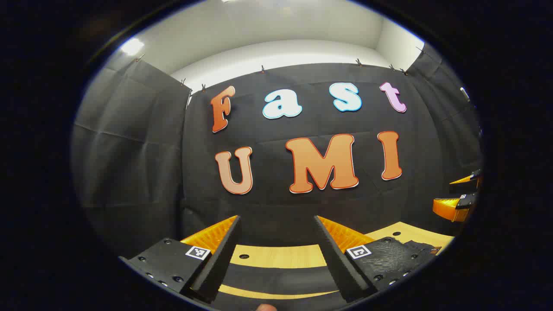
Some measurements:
Measured from the camera, pixel (376, 105) is 0.554 m away.
From the look of it, pixel (378, 181) is 0.556 m from the camera.
From the camera's viewpoint, the farther of pixel (350, 139) and pixel (332, 246) is pixel (350, 139).
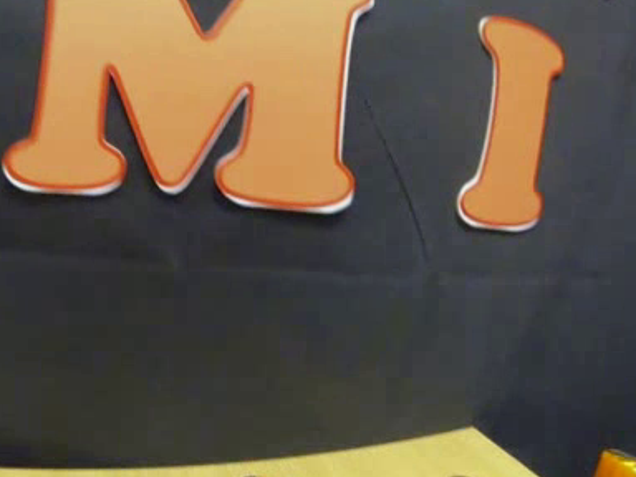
Measured from the camera, pixel (393, 168) is 0.611 m away.
From the look of it, pixel (83, 247) is 0.483 m from the camera.
From the camera's viewpoint, the farther of pixel (134, 197) and pixel (406, 452) is pixel (406, 452).
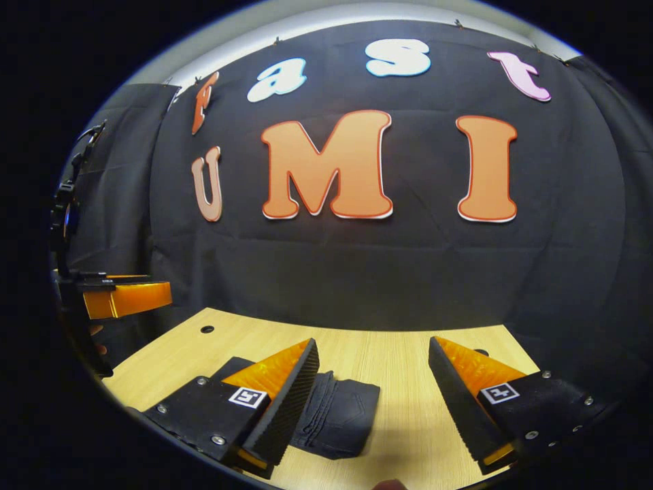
Measured from the camera, pixel (258, 393) is 0.074 m away.
From the look of it, the table at (400, 347) is 0.494 m from the camera.
From the camera's viewpoint, the farther of the jeans at (335, 412) and pixel (248, 288) is pixel (248, 288).
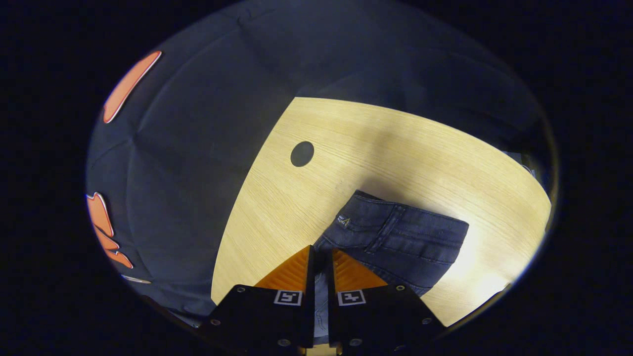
Measured from the camera, the jeans at (395, 240) are 0.153 m away.
From the look of it, the table at (395, 143) is 0.206 m from the camera.
From the camera's viewpoint, the farther of pixel (360, 280) and pixel (368, 68) is pixel (368, 68).
